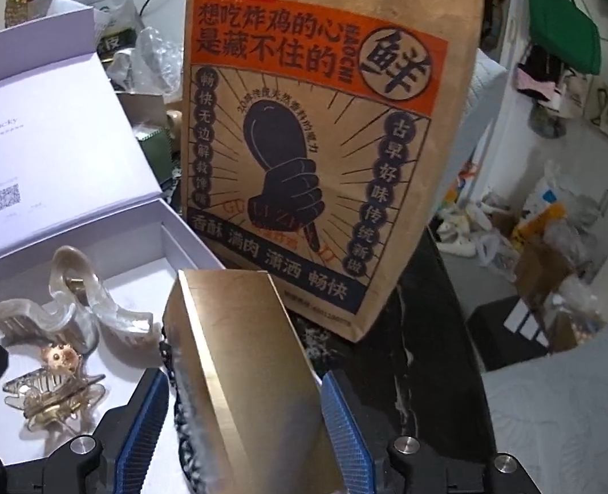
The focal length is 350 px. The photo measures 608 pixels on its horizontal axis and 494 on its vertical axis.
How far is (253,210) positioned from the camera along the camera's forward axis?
21.8 centimetres

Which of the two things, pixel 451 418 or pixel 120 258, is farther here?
pixel 120 258

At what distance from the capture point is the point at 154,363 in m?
0.190

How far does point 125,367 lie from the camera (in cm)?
18.4

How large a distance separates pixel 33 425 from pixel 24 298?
0.102 meters

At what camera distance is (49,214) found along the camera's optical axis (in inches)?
7.59

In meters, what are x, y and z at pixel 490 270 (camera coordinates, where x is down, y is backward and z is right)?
(0.093, -1.578, 0.939)

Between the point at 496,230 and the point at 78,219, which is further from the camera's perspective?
the point at 496,230

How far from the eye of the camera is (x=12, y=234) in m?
0.175

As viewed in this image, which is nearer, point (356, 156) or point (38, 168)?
point (356, 156)

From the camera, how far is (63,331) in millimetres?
158

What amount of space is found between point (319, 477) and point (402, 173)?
13.5 cm

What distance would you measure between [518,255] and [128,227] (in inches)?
71.93

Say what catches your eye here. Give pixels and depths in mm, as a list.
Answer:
- printed paper bag [327,150]: 178 mm
- brushed gold box [252,396]: 110 mm

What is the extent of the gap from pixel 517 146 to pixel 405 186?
1900 mm

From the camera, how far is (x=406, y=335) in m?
0.246

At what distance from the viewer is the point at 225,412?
0.102 m

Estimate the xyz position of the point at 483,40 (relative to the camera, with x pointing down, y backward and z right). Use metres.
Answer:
(-1.164, -1.546, 1.053)
